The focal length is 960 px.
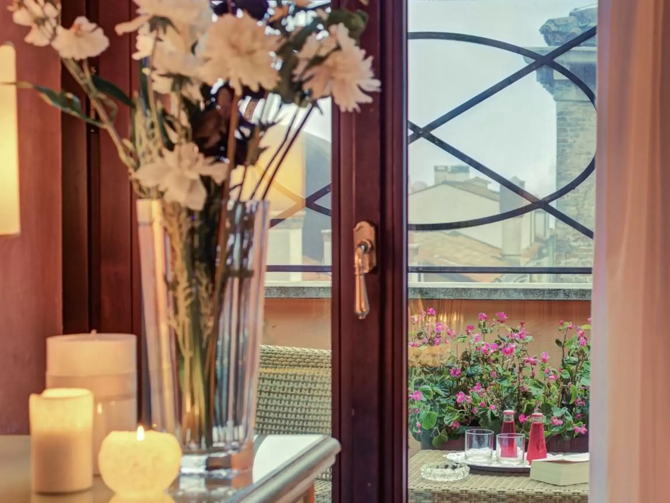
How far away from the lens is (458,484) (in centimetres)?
216

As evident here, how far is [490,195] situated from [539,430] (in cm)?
53

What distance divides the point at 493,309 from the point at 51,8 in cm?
120

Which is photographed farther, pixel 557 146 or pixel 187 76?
pixel 557 146

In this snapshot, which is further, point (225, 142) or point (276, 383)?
point (276, 383)

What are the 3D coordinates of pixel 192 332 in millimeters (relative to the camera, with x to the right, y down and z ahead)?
(-192, 110, 1286)

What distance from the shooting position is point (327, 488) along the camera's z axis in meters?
2.16

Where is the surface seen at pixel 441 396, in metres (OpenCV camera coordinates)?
(0.24, 0.32, 2.16)

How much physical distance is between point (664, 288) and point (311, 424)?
82 centimetres

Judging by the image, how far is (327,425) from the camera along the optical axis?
7.13 feet

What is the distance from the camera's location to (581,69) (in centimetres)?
211

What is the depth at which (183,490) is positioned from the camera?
1.28 m

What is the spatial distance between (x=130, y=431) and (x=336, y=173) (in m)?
0.97

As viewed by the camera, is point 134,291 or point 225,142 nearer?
point 225,142

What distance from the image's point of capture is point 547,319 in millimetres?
2134

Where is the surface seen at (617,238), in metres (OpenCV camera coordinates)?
(0.55, -0.03, 1.90)

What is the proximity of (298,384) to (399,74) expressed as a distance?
2.39 feet

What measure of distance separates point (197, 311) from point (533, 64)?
3.80 feet

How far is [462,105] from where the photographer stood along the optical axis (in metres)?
2.15

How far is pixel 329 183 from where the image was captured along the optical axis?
7.11 feet

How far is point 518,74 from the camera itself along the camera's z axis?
2133 mm
